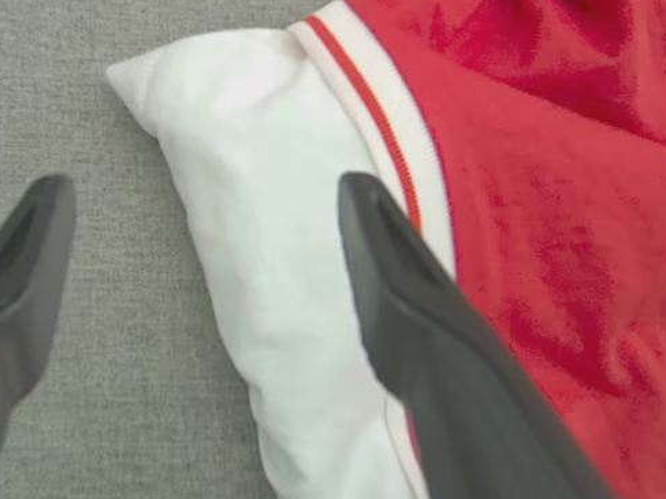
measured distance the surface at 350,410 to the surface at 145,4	12.8 cm
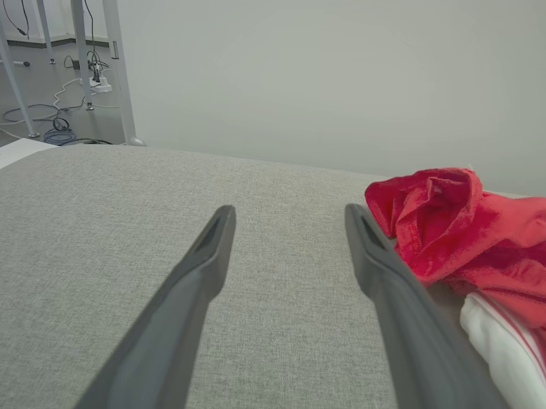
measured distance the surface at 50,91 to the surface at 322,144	171.9 cm
